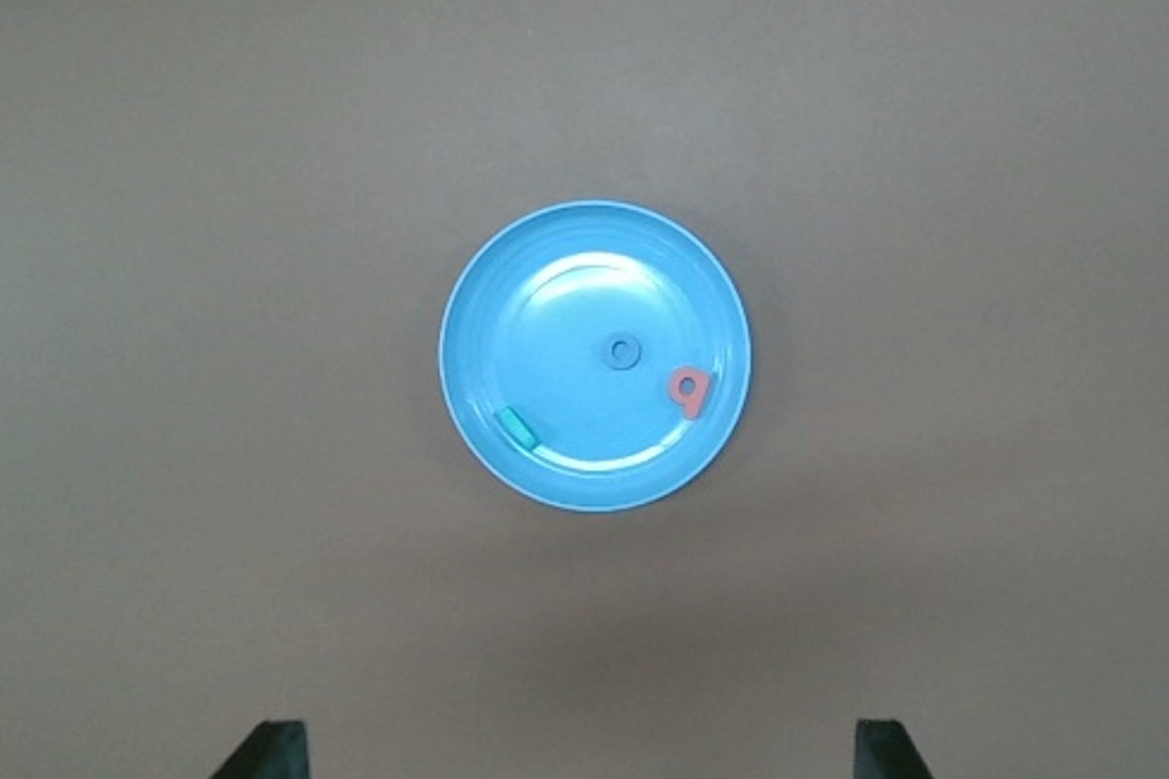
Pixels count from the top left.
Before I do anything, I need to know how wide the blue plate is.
19.6 cm.
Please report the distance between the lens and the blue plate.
60.3 cm.
